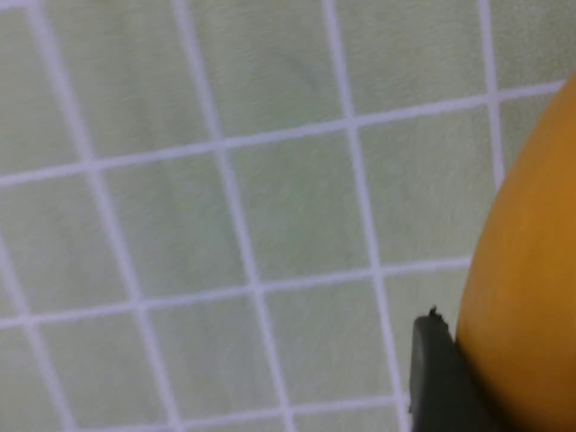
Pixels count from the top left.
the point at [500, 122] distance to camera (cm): 15.8
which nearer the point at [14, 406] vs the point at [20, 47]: point at [20, 47]
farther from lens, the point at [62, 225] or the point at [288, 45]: point at [62, 225]
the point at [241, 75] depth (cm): 16.2
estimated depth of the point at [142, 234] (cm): 18.0
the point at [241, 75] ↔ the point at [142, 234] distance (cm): 6.1
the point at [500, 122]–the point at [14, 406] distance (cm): 19.5
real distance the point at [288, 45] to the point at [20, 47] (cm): 8.0
